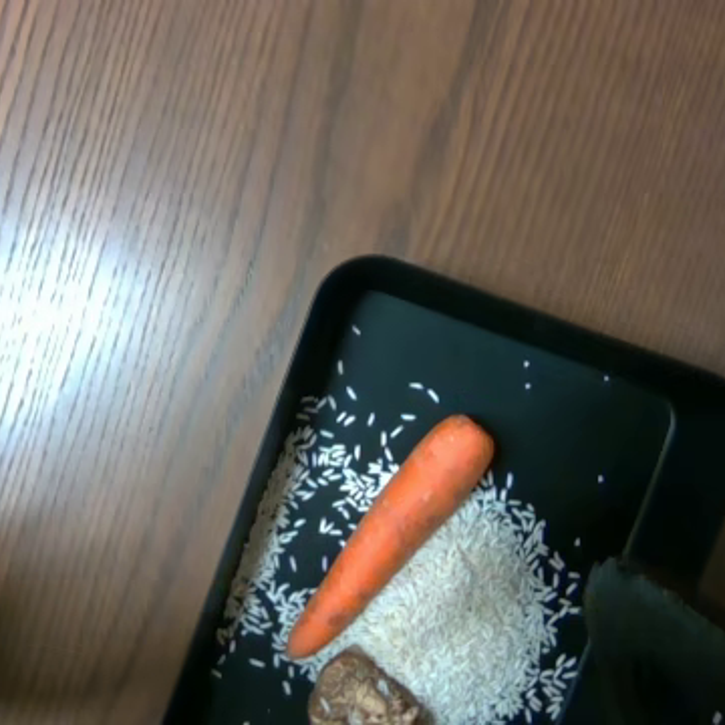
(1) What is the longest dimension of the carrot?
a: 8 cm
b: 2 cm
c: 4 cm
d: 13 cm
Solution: d
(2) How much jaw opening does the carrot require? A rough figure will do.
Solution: 3 cm
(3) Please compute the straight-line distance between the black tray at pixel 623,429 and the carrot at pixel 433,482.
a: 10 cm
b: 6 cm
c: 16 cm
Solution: a
